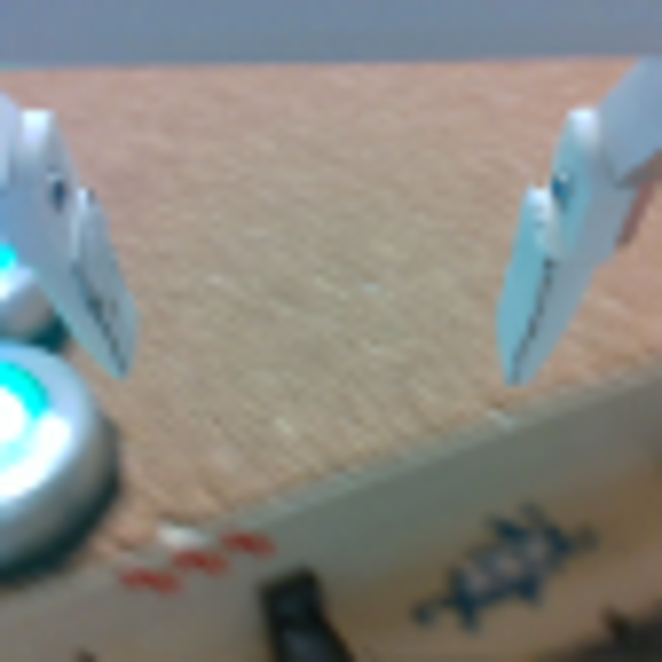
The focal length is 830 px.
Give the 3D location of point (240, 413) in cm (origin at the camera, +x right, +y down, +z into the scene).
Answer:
(-3.5, 2.9, 29.2)

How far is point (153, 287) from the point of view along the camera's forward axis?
34.6 centimetres

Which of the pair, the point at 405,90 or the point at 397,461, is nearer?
the point at 397,461

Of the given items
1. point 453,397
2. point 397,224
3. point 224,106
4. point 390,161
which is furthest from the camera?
point 224,106

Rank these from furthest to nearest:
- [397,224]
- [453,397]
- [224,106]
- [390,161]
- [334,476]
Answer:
[224,106] → [390,161] → [397,224] → [453,397] → [334,476]

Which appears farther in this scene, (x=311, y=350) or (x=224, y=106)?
(x=224, y=106)

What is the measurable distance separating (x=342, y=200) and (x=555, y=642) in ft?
0.686

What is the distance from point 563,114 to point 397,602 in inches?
10.54

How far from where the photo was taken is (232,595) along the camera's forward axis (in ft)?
0.933

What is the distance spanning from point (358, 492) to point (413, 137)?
0.218 metres

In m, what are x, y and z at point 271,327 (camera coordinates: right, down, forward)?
(-0.026, -0.002, 0.325)

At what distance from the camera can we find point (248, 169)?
0.412m

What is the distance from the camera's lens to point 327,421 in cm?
28.8

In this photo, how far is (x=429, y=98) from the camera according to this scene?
1.505 feet

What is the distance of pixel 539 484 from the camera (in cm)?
31.4

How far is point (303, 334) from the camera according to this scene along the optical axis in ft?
1.053

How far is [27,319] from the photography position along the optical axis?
0.295 metres

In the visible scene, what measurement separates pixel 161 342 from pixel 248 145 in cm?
14.9

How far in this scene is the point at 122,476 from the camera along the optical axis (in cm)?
27.1

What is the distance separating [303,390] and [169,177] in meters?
0.163

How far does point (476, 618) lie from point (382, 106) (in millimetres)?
271

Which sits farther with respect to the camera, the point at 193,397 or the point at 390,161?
the point at 390,161

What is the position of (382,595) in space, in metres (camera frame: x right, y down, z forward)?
(0.017, 0.101, 0.318)
